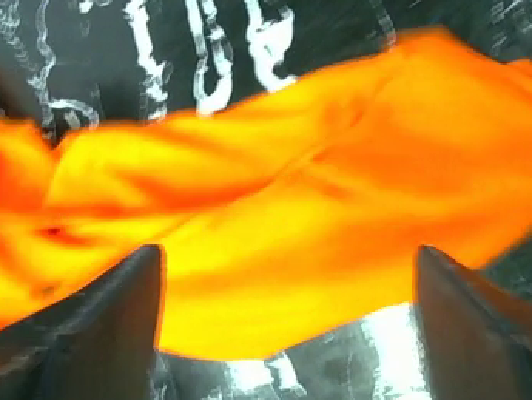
Question: From the wrist camera view, how far is the orange cloth seen at (290, 206) from the fingertips?
Answer: 11.6cm.

